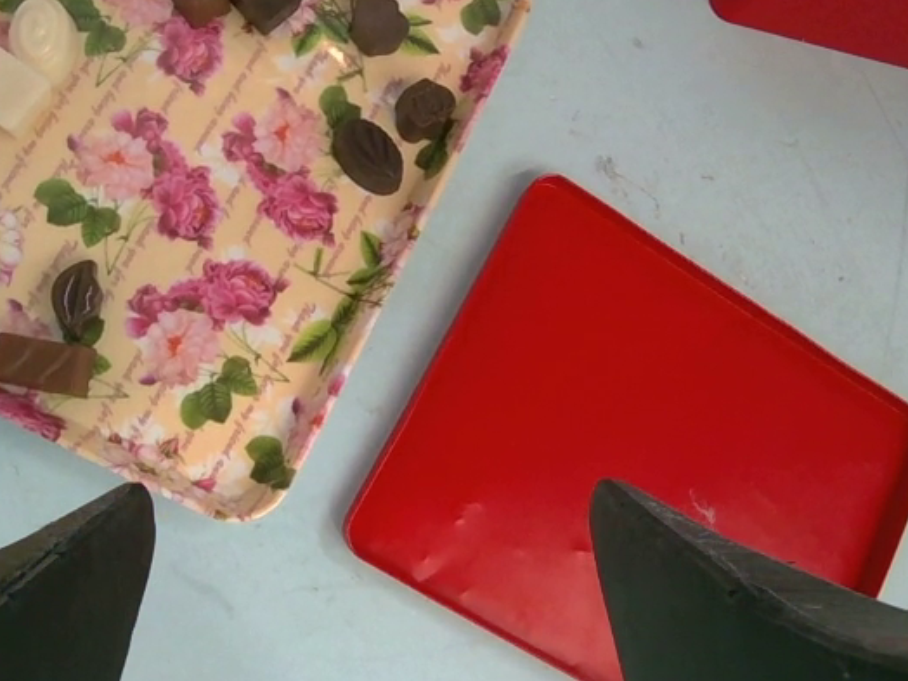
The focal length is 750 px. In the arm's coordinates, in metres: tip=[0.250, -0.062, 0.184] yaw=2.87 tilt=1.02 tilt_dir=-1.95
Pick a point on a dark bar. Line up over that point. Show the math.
Dark bar: pixel (42, 363)
Where the gripper would land: (306, 496)
Gap right in the image ≈ -0.106 m
Gap up in the image ≈ 0.053 m
Image right, in the arm's axes = (cos(yaw), sin(yaw)) = (cos(2.87), sin(2.87)) = (-0.963, 0.268)
Image up, in the arm's axes = (-sin(yaw), cos(yaw)) = (-0.268, -0.963)
Move = gap right × image right + gap up × image up = -0.106 × (-0.963, 0.268) + 0.053 × (-0.268, -0.963) = (0.088, -0.079) m
New position = tip + move = (0.250, -0.062) + (0.088, -0.079) = (0.338, -0.141) m
Length of the move = √(0.088² + (-0.079)²) = 0.118 m
Lined up before the move (within 0.02 m)? 0.118 ≥ 0.02, so no
